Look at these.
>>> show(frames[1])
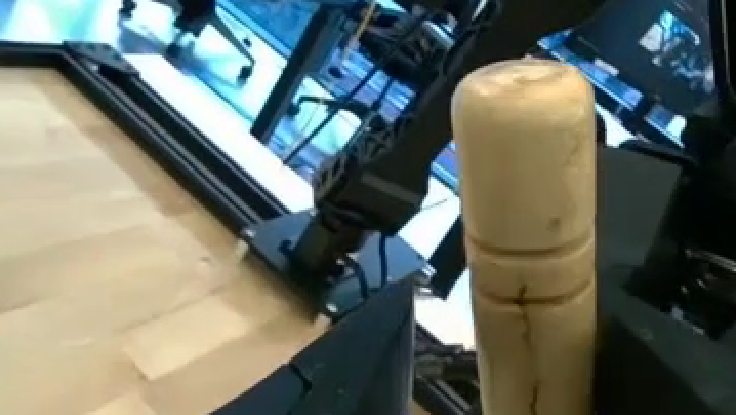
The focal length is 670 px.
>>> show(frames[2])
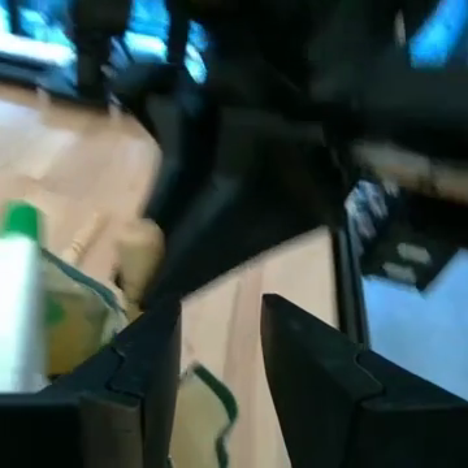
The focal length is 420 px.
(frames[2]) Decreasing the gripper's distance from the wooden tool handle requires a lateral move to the left.
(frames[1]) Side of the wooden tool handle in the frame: right.
